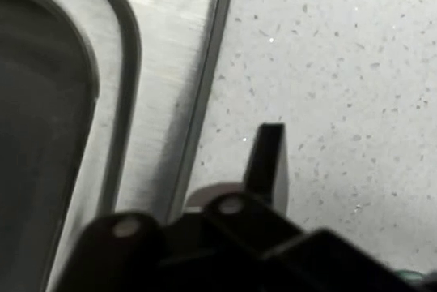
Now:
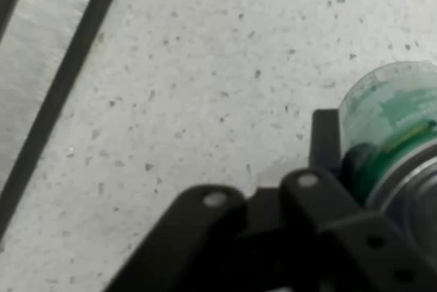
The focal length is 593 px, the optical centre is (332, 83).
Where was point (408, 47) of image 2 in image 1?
hidden
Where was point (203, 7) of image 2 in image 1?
hidden
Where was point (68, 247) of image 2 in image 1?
out of view
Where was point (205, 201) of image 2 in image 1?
on the gripper
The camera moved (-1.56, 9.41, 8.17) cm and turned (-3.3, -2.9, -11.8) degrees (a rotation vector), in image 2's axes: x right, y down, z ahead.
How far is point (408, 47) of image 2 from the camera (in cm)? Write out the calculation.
Match in image 1: hidden, so can't triangulate
Depth ≈ 22.9 cm
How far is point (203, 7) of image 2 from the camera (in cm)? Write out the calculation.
Match in image 1: hidden, so can't triangulate
Depth ≈ 21.7 cm
